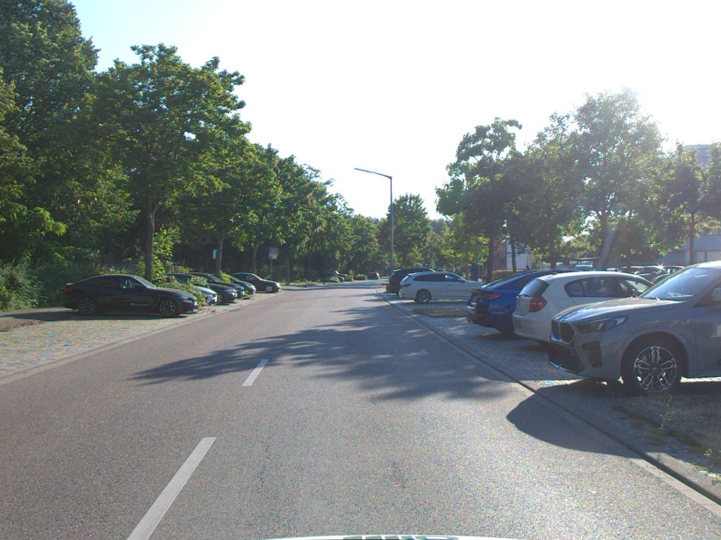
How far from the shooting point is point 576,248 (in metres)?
51.6

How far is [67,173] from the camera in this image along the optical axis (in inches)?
1270

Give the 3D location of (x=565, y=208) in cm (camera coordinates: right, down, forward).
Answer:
(861, -248, 3055)

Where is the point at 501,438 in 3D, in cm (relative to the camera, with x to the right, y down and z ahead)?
(131, 149, 674)

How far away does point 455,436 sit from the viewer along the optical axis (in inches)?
273

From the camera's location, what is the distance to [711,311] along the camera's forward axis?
8699mm

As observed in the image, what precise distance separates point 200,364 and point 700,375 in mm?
7740

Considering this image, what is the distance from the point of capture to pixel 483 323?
1606cm

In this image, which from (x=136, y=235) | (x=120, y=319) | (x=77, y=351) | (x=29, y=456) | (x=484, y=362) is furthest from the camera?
(x=136, y=235)

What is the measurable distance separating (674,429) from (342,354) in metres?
7.55

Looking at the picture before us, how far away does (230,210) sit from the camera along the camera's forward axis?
4221 centimetres

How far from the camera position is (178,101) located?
2688 cm

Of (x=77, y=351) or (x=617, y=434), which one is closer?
(x=617, y=434)

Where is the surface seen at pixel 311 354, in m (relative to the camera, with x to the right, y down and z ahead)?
(-0.91, 1.50, 13.59)

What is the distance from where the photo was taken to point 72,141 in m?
31.1

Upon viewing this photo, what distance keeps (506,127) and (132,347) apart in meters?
16.0

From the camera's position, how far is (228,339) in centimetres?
1704

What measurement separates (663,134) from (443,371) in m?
21.1

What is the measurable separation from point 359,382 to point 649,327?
3834 mm

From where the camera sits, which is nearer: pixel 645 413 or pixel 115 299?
pixel 645 413

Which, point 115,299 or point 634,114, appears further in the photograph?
point 634,114

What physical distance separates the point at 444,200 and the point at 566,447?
20427mm

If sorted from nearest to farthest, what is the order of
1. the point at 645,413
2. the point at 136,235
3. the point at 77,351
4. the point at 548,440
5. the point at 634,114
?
the point at 548,440
the point at 645,413
the point at 77,351
the point at 634,114
the point at 136,235
